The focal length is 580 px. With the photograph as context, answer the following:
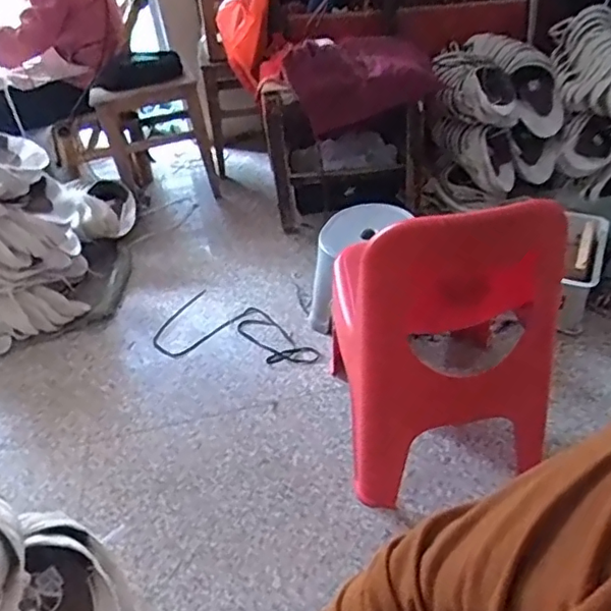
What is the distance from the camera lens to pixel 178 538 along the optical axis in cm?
105.5

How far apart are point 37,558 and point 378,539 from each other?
0.559 metres

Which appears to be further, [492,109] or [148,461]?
[492,109]

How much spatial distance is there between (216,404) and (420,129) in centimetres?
94.1

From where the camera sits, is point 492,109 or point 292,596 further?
point 492,109

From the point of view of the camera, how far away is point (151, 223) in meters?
1.879

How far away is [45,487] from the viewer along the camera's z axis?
116.9cm

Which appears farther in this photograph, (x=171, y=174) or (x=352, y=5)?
(x=171, y=174)

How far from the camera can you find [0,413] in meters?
1.324

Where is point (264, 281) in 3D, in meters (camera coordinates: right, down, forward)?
(-0.112, -0.065, 1.574)

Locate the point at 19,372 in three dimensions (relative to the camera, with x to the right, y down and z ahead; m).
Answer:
(-0.696, 0.163, 1.419)

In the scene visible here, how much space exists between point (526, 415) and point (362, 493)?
0.332m

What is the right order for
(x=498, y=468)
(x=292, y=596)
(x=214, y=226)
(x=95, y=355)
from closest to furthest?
(x=292, y=596)
(x=498, y=468)
(x=95, y=355)
(x=214, y=226)

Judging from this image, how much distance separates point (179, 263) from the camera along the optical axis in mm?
1694

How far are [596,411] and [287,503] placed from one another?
65.1 cm

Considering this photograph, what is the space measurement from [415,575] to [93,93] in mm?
1690

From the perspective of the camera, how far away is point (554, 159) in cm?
153.5

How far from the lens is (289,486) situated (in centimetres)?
111.5

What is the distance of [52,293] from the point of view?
1.503 metres

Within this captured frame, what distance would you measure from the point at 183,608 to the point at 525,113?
1397mm

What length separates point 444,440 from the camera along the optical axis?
3.812 ft

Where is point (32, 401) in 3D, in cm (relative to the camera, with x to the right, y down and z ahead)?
(-63.7, 22.4, 135.6)

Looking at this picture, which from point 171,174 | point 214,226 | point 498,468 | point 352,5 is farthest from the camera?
point 171,174
